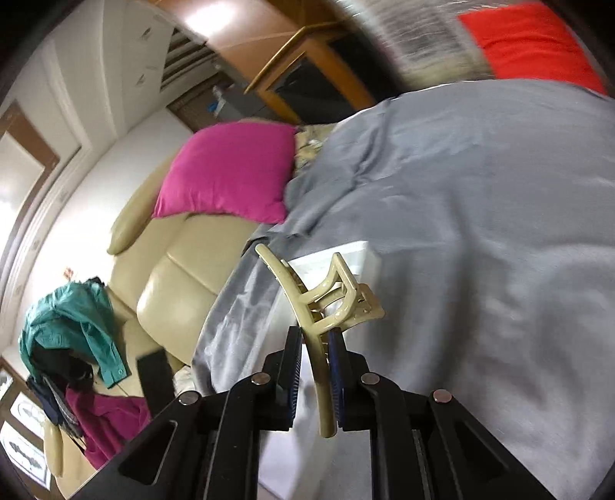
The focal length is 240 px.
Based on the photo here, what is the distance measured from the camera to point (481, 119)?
0.289 metres

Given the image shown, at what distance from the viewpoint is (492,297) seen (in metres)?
0.175

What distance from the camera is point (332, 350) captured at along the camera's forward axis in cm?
9.8

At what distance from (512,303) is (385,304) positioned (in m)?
0.143

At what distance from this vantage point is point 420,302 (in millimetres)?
226

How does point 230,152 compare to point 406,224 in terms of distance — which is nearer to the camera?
point 406,224

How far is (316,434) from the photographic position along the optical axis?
8.21 inches

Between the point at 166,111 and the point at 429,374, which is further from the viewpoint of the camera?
the point at 166,111

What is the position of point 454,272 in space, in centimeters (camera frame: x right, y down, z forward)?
(14.9, 0.2, 21.3)

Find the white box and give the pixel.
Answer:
(346, 254)

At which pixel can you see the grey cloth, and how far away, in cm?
(481, 231), 22.0 cm

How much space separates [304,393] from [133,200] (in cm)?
77.3

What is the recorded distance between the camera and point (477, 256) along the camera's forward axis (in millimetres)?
207

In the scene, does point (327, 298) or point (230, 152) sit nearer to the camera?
point (327, 298)

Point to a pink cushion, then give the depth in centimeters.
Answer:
[231, 173], 52.8 centimeters

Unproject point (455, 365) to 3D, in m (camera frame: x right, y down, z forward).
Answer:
(0.123, 0.081, 0.162)

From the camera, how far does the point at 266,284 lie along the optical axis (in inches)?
18.95

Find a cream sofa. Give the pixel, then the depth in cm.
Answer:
[181, 281], 55.9 cm

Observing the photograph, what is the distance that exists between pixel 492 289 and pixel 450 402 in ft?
0.583

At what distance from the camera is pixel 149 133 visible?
9.514 ft

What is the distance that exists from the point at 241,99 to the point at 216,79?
3.598 ft
